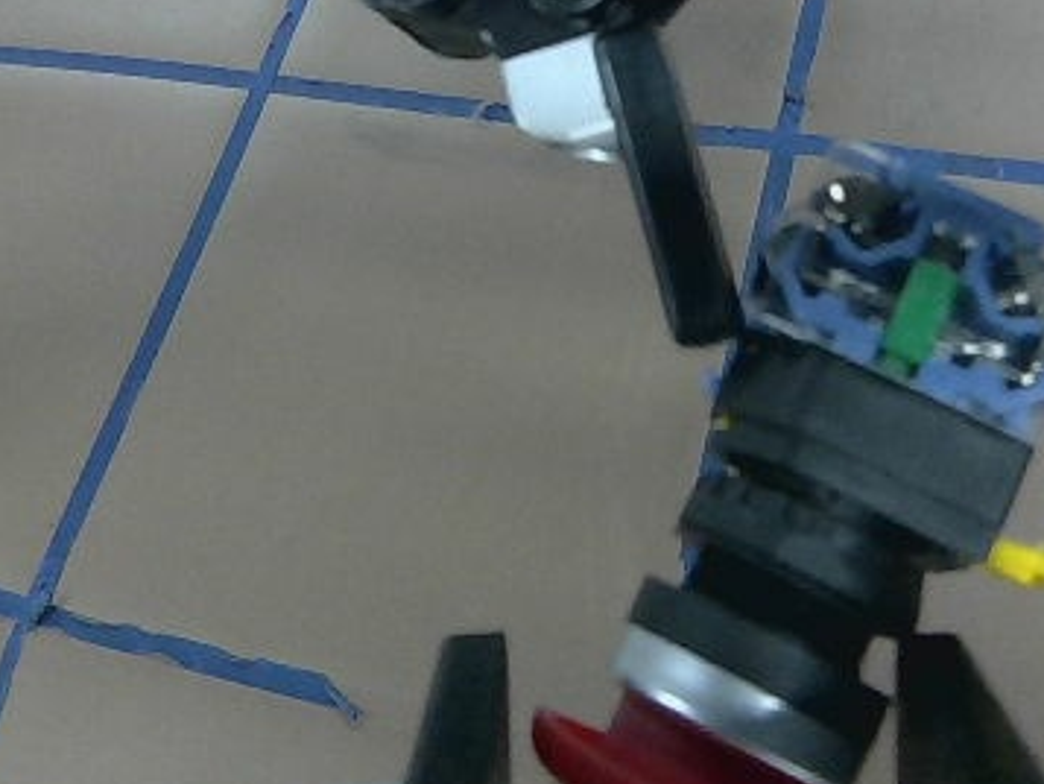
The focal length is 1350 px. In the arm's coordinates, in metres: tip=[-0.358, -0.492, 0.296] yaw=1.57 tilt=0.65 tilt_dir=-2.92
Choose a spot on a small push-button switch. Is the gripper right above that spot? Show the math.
Small push-button switch: pixel (861, 466)
Going straight down, the gripper lands at: (694, 709)
Gap right in the picture ≈ 0.021 m
Gap up in the picture ≈ 0.020 m
Picture right, in the arm's axes = (cos(yaw), sin(yaw)) = (cos(1.57), sin(1.57)) = (0.001, 1.000)
Picture up, in the arm's axes = (-sin(yaw), cos(yaw)) = (-1.000, 0.001)
Move = gap right × picture right + gap up × picture up = 0.021 × (0.001, 1.000) + 0.020 × (-1.000, 0.001) = (-0.020, 0.021) m
Target = tip + move = (-0.358, -0.492) + (-0.020, 0.021) = (-0.378, -0.471) m
Distance to move = √((-0.020)² + 0.021²) = 0.029 m
Lined up (within 0.02 m)? 0.029 ≥ 0.02, so no
